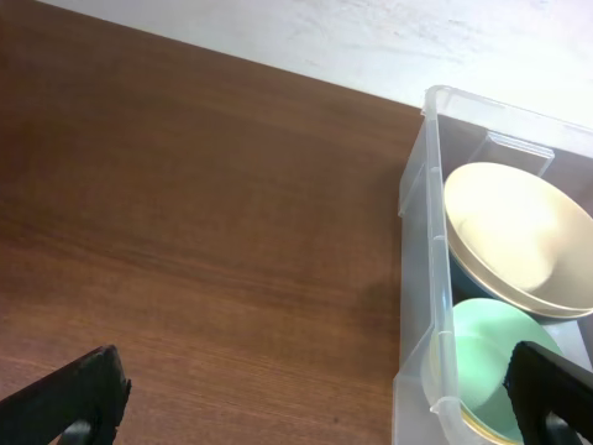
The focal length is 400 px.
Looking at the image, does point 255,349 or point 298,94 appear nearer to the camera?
point 255,349

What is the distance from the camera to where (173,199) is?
1.488 feet

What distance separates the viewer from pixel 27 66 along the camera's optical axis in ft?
1.82

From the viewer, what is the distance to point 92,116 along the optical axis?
516 mm

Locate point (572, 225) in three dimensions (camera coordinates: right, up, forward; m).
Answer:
(0.324, -0.004, 0.449)

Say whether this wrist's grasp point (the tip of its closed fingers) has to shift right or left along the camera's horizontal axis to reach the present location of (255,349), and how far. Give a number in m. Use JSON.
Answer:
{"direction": "left", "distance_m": 0.042}

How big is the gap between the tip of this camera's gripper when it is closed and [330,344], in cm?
29.4

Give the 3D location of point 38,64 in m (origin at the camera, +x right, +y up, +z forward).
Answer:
(-0.349, 0.214, 0.562)

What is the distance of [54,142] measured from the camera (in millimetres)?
478

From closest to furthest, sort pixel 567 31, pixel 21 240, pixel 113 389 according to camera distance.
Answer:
pixel 113 389 < pixel 21 240 < pixel 567 31

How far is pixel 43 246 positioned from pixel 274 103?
0.36 metres

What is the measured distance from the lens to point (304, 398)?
34.2 cm

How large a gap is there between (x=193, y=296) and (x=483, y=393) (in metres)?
0.28

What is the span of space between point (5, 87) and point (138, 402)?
442mm

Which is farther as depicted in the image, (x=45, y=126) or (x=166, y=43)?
(x=166, y=43)

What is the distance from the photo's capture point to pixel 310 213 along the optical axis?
0.48 metres

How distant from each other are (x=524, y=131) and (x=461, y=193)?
11.0 cm

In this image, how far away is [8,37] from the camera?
58.7 cm

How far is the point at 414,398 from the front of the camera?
0.32m

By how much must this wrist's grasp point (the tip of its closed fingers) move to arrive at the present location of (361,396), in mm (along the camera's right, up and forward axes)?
(53, -120, 256)

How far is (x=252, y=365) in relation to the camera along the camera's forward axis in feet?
1.16

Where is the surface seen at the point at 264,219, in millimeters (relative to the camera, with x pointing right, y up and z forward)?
(-35, 3, 458)

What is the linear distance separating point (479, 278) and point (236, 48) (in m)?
0.52

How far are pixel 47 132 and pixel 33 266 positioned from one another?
0.19 m

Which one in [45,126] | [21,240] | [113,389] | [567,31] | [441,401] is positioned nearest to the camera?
[113,389]

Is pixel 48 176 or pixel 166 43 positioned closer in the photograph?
pixel 48 176

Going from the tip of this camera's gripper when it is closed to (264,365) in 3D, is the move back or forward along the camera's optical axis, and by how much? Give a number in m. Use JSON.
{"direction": "forward", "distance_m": 0.260}
